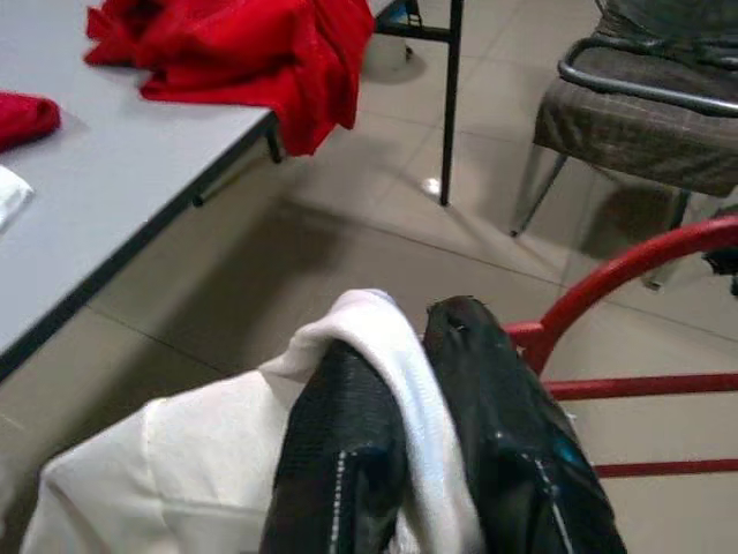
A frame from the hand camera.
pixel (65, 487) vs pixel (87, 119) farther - pixel (87, 119)
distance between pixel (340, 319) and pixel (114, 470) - 4.1 inches
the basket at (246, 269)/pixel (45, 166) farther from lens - not in the image
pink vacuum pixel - pink vacuum not visible
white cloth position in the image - (392, 359)
